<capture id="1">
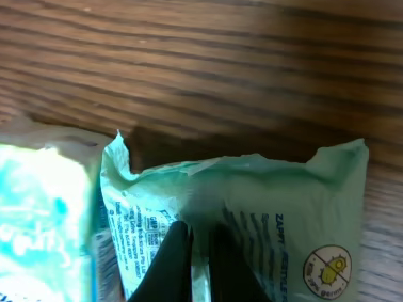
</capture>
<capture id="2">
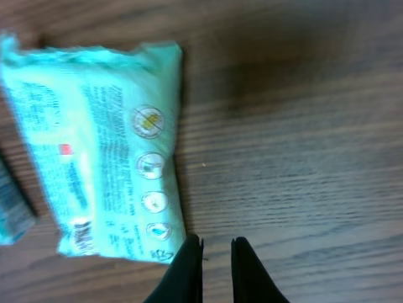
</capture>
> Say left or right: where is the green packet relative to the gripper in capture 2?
Left.
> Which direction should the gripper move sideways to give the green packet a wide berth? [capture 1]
Left.
